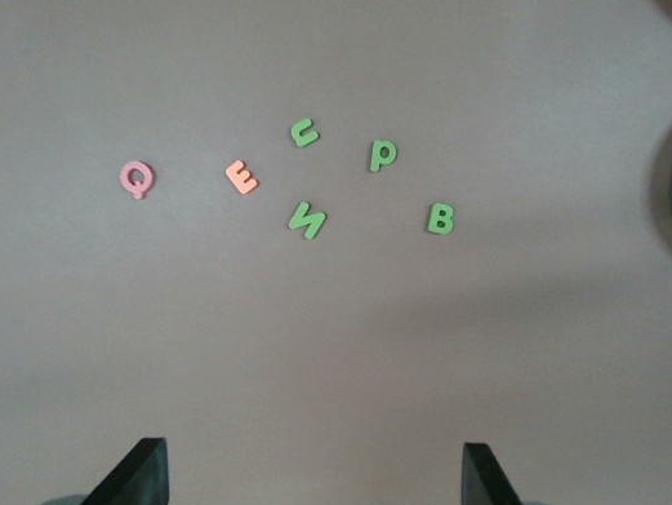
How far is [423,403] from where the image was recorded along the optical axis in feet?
1.843

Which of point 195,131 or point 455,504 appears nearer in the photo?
point 195,131

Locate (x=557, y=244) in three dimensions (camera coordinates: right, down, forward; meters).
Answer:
(0.244, -0.008, 0.544)

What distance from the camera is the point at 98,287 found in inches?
21.64

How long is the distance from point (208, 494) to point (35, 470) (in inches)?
7.92

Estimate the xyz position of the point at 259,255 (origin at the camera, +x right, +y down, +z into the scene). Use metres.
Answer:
(-0.082, 0.003, 0.546)

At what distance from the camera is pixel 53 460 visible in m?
0.569

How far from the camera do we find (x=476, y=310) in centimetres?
55.2

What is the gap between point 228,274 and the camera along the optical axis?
0.548 metres

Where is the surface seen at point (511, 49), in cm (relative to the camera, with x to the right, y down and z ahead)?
(18.3, -21.0, 52.5)

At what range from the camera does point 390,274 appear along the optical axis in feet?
1.797

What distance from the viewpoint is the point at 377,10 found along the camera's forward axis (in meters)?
0.522

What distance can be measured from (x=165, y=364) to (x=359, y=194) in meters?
0.287

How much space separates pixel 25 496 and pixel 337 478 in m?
0.366

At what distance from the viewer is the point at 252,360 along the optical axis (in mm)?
558

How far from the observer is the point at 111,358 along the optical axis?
0.557 m

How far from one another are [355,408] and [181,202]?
299 mm

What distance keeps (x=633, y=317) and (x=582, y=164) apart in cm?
18.3

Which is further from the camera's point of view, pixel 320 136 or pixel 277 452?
pixel 277 452

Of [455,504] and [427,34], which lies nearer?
[427,34]

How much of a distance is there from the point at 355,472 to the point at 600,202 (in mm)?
410
